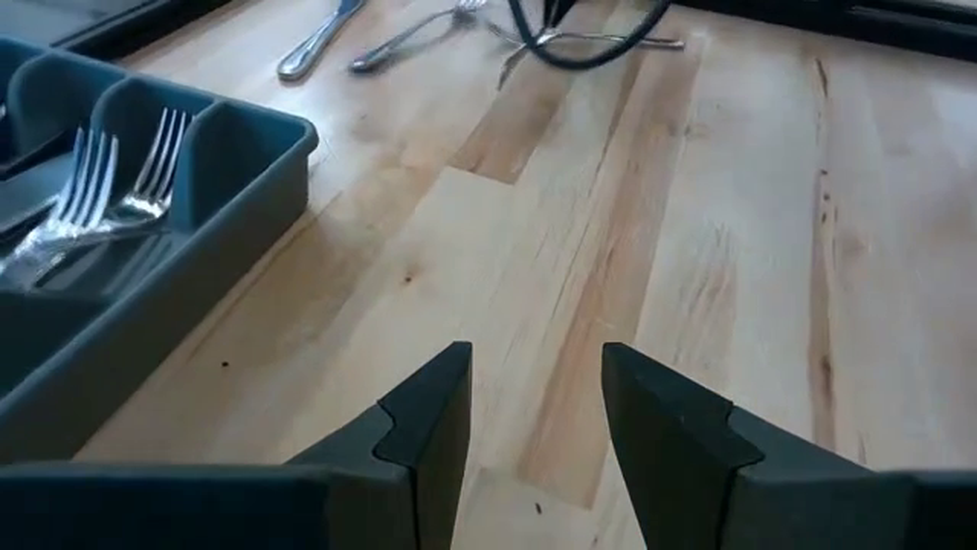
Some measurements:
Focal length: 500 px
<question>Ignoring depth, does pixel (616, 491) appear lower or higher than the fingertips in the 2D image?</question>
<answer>Lower.</answer>
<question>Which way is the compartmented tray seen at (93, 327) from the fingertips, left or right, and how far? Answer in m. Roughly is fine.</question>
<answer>0.14 m left.</answer>
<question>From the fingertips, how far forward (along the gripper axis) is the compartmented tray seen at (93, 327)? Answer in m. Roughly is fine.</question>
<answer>0.05 m.</answer>
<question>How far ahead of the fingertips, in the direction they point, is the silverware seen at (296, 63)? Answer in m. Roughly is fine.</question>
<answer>0.30 m.</answer>
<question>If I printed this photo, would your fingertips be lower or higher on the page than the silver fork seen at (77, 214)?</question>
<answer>Lower.</answer>
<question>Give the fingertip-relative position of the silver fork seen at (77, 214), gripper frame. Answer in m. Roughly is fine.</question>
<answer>0.22 m left, 0.00 m up and 0.14 m forward.</answer>
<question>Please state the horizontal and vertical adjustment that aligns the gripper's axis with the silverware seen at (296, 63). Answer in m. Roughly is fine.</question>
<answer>0.16 m left and 0.08 m up.</answer>
